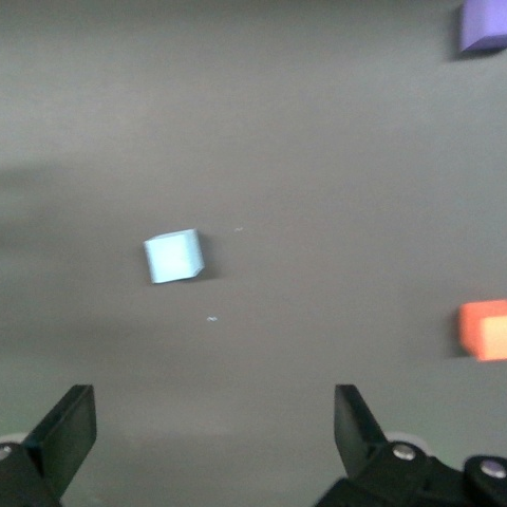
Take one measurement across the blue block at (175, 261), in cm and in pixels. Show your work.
Real span ~ 6.9 cm
Opposite edges: (169, 232), (179, 280)
Span in pixels = sqrt((179 - 169)**2 + (280 - 232)**2) = 49 px
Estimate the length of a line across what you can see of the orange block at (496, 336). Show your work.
Real span ~ 8.6 cm
Opposite edges: (494, 300), (498, 360)
Span in pixels = sqrt((498 - 494)**2 + (360 - 300)**2) = 60 px
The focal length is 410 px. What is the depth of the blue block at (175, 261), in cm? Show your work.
Distance from the camera = focal length * real span / span in pixels = 410 * 6.9 / 49 = 57.7 cm
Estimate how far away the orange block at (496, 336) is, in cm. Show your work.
Distance from the camera = focal length * real span / span in pixels = 410 * 8.6 / 60 = 58.8 cm
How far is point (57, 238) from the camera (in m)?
0.655
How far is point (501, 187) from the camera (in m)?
0.572
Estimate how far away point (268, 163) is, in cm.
59.8
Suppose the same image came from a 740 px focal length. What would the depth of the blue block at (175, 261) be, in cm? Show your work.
Distance from the camera = focal length * real span / span in pixels = 740 * 6.9 / 49 = 104.2 cm
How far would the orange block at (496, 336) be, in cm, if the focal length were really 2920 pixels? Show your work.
Distance from the camera = focal length * real span / span in pixels = 2920 * 8.6 / 60 = 418.5 cm
